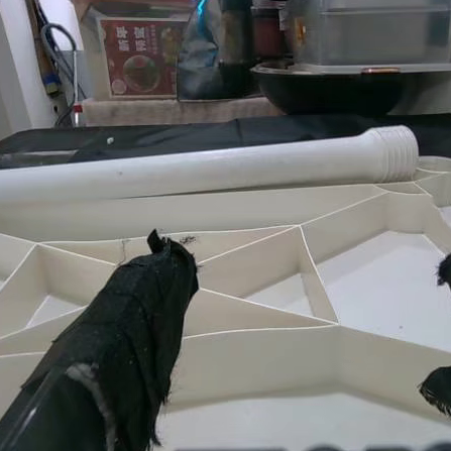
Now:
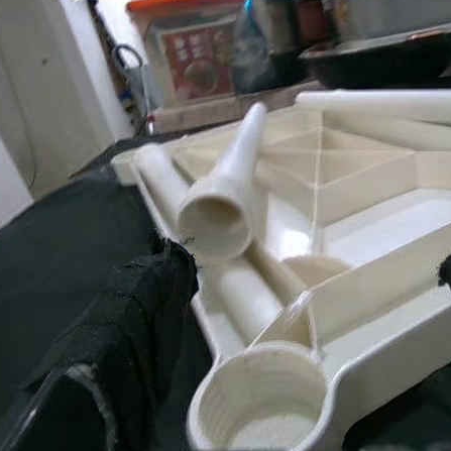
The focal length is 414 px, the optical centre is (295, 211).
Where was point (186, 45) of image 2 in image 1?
[128, 37]
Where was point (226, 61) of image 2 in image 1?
[171, 60]
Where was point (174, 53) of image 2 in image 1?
[113, 42]
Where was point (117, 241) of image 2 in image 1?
hidden
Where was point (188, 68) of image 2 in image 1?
[128, 60]
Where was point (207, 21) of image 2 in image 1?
[155, 16]
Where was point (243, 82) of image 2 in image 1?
[187, 86]
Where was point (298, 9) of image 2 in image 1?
[254, 22]
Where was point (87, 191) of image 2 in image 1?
out of view
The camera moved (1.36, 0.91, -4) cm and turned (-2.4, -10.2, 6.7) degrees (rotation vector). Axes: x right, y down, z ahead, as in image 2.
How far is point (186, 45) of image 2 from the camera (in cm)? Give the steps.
Same point in image 1: (128, 37)
Lens distortion: small
Corrected for the turn = (128, 37) rotated by (2.4, 10.2, -6.7) degrees = (188, 43)
Shift in x = 188 − 186 = 2 px, too small to triangulate
Estimated depth ≈ 107.4 cm
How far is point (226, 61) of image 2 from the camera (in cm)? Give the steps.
Same point in image 1: (171, 60)
Lens distortion: small
Corrected for the turn = (171, 60) rotated by (2.4, 10.2, -6.7) degrees = (230, 58)
Shift in x = 230 − 226 = 4 px, too small to triangulate
Estimated depth ≈ 109.3 cm
